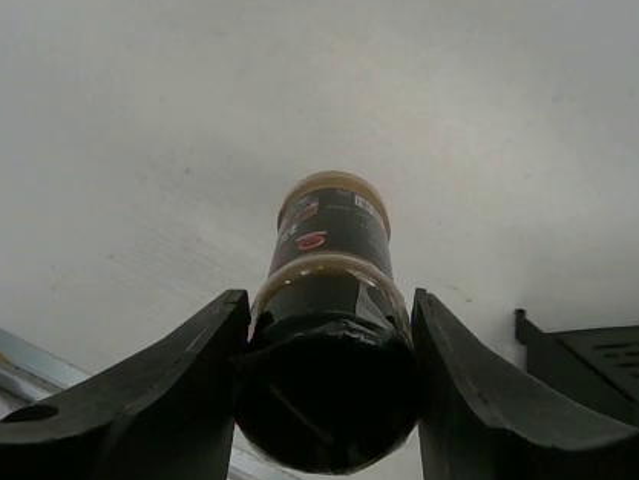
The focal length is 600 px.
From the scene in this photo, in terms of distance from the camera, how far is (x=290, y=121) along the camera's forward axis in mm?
346

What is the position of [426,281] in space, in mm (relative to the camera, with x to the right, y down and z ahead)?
(66, 25, 368)

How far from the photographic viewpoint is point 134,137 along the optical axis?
343mm

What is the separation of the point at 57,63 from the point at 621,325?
376mm

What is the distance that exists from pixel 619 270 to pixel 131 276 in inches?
11.94

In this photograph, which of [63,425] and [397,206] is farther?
[397,206]

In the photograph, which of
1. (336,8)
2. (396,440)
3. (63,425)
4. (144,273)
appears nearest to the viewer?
(63,425)

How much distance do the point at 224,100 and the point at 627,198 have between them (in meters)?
0.25

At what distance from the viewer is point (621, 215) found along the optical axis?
36.7 centimetres

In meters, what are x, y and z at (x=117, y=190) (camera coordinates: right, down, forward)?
(-0.115, -0.028, 0.348)

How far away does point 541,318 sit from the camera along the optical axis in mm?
376

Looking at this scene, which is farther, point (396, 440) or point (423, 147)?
point (423, 147)

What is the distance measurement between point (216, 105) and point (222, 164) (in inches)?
1.33

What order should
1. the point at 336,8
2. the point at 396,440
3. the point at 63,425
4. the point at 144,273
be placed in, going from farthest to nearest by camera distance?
the point at 144,273, the point at 336,8, the point at 396,440, the point at 63,425

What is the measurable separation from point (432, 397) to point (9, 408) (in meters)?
0.34

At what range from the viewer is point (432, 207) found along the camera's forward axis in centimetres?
35.9

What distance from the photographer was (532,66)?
0.35 m

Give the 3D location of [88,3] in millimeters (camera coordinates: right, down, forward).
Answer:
(-125, -127, 329)

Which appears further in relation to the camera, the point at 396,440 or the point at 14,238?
the point at 14,238

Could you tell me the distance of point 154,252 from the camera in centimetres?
35.6

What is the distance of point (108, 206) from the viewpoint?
349mm

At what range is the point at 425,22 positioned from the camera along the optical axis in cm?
33.9

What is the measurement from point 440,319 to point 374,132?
0.24 m
